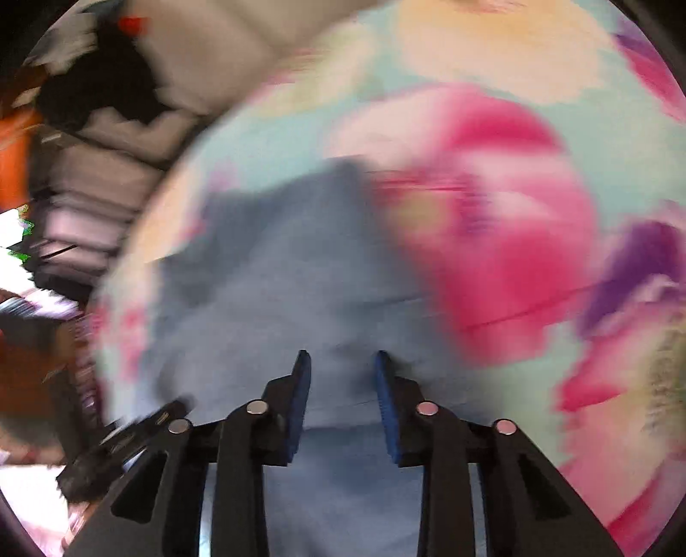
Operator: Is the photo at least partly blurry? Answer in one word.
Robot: Yes
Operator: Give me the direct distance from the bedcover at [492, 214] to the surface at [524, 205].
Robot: 1.9cm
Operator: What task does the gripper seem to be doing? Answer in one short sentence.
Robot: It seems to be handling or folding a piece of blue-grey cloth.
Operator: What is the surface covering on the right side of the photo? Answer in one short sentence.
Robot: It is a fabric with large pink, purple and yellow flowers on a pale green background.
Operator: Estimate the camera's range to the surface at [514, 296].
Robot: 11.0cm
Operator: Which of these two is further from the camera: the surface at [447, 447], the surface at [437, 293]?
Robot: the surface at [437, 293]
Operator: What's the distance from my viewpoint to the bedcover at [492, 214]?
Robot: 12.0cm
